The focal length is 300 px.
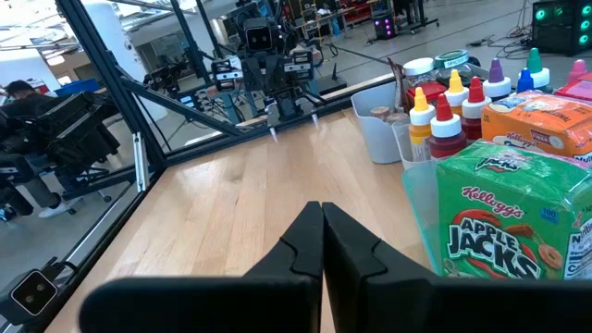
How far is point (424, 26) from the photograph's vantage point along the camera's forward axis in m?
5.23

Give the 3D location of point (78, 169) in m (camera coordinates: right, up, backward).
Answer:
(-0.573, -0.013, -0.788)

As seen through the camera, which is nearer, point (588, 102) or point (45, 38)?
point (588, 102)

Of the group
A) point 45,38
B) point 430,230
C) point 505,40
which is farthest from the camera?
point 45,38

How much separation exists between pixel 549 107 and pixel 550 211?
9.7 cm

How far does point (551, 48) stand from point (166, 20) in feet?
14.79

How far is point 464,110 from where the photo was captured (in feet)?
1.04

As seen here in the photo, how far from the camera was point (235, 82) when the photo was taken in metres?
0.56

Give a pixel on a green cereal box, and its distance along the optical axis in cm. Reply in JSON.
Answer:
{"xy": [504, 227], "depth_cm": 16.6}

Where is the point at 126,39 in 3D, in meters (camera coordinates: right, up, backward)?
(-2.293, 1.708, -4.051)

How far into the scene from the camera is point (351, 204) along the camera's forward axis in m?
0.39

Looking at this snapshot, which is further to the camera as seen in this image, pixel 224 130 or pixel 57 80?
pixel 57 80

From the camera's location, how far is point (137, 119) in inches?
28.24

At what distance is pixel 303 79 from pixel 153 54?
440.9 cm

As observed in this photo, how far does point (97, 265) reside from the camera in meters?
0.46

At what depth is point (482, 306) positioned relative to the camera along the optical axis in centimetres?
3.4

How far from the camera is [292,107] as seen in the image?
735 mm

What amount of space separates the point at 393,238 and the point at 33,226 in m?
3.96
